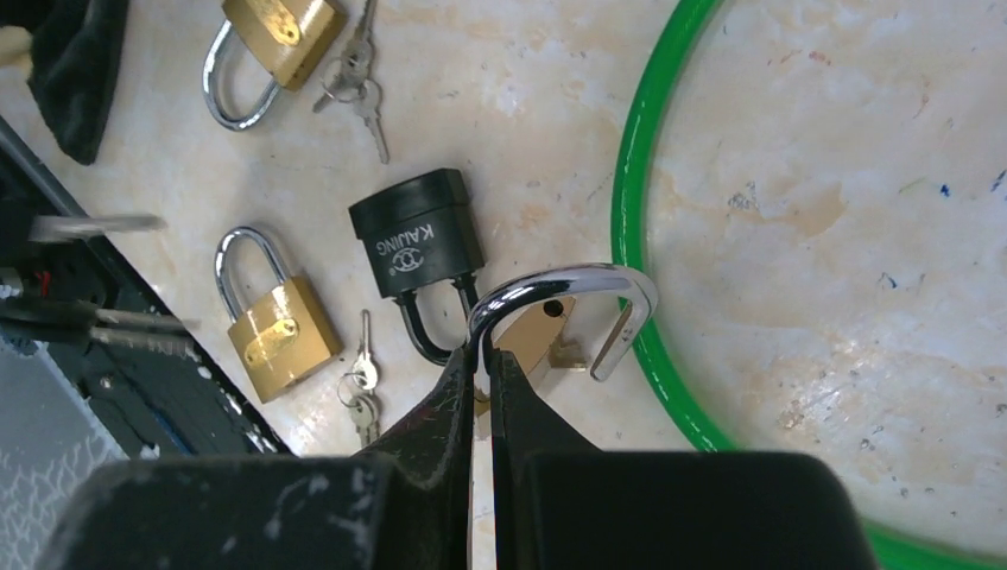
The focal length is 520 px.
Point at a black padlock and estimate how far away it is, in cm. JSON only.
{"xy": [413, 226], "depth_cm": 22.9}
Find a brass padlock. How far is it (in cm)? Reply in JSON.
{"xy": [282, 333], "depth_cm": 28.5}
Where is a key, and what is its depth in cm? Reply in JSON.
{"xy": [365, 103], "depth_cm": 26.2}
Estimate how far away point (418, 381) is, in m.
0.27
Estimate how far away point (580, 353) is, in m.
0.23
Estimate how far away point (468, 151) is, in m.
0.24
